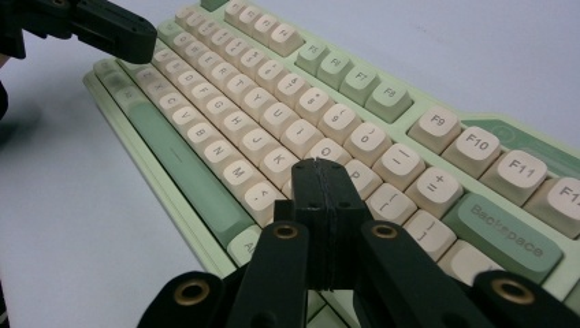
<question>the green Backspace key, width
I need it in inches. Digits only.</question>
<answer>0.7</answer>
<question>What distance separates the green Backspace key from the camera in inches? Digits only.</question>
<answer>4.3</answer>
<question>What depth does the camera see the keyboard at in inches? Digits only.</question>
<answer>6.5</answer>
